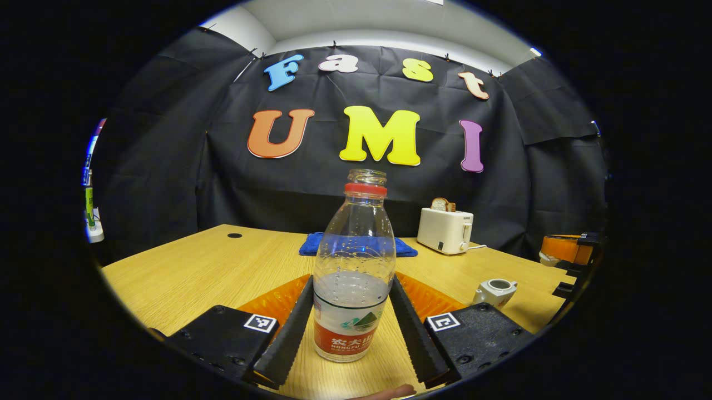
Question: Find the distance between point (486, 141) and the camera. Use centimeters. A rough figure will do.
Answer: 62 cm.

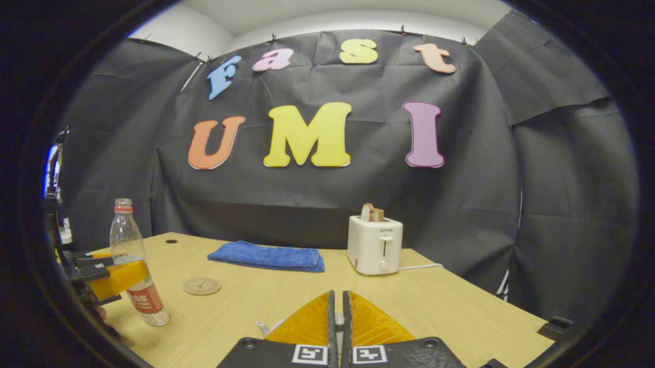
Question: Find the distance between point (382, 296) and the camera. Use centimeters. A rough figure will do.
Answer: 37 cm.

